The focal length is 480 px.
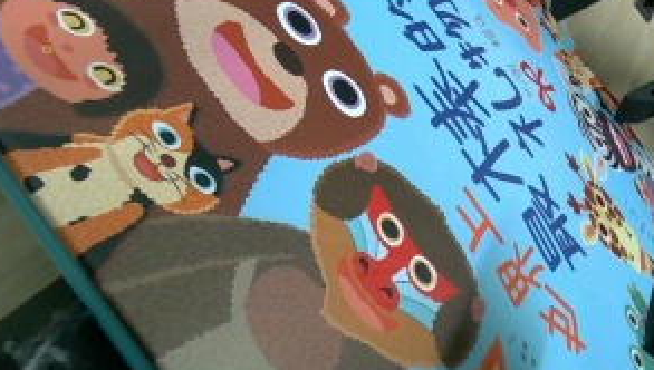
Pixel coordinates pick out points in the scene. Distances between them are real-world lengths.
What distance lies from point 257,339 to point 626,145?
223 millimetres

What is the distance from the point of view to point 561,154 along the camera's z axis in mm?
166

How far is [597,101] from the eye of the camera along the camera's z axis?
0.224m

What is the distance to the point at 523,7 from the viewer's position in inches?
8.62

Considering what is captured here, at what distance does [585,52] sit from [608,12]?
0.087 metres

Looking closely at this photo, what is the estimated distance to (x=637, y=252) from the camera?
16.7 cm

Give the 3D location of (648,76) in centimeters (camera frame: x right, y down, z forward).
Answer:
(25.8, -8.7, 37.2)

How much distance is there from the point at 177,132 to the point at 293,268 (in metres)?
0.025

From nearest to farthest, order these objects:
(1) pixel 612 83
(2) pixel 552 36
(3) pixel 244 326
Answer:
(3) pixel 244 326, (2) pixel 552 36, (1) pixel 612 83

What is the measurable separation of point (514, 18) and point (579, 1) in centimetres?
7.3

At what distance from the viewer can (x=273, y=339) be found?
6.1cm

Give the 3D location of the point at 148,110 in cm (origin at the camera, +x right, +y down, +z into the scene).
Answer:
(-2.4, -1.0, 6.8)

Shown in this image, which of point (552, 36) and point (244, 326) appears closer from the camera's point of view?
point (244, 326)

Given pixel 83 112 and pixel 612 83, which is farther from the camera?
pixel 612 83

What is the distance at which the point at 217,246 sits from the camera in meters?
0.064

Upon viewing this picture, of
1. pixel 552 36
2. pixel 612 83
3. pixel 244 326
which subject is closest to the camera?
pixel 244 326

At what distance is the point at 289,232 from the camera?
0.072 meters

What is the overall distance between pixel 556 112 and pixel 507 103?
0.039 meters

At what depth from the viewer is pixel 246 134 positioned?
0.076 meters

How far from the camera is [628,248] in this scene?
165mm

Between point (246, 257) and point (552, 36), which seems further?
point (552, 36)

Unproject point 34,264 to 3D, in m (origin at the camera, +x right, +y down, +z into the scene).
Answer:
(-0.068, 0.019, 0.117)
